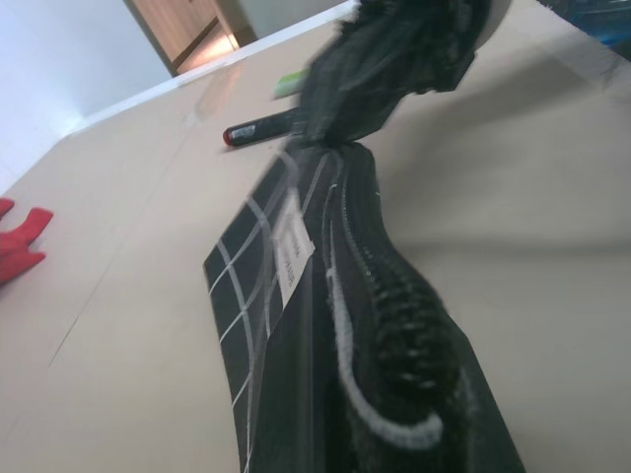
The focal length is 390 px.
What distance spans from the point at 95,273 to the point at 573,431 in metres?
0.35

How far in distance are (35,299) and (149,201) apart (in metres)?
0.14

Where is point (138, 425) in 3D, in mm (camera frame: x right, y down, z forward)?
(-92, 100, 197)

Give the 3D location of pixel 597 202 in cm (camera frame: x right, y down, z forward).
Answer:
(12.7, -1.3, 17.3)

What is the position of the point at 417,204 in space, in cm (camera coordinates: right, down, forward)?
(5.8, -1.6, 22.5)

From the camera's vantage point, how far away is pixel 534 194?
19.2 centimetres

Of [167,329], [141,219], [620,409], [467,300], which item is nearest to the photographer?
[620,409]

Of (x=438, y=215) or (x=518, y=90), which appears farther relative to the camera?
(x=518, y=90)

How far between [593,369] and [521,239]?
2.56 inches

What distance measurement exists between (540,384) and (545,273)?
49 millimetres

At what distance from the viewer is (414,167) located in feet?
0.82

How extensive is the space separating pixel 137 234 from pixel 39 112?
0.70 metres

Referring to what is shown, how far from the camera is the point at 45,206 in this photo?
55.6 cm

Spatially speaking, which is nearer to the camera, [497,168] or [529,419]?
[529,419]

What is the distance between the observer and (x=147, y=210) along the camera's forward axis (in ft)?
1.27

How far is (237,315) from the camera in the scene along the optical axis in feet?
0.70

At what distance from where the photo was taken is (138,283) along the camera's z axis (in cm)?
29.8

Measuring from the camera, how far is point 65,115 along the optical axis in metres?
0.90

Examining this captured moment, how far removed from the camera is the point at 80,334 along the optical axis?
0.923 ft

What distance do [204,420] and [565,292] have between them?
0.17m

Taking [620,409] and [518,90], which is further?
[518,90]

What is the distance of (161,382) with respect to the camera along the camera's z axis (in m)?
0.21

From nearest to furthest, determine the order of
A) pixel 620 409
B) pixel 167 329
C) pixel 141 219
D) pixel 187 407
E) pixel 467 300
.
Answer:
pixel 620 409
pixel 467 300
pixel 187 407
pixel 167 329
pixel 141 219
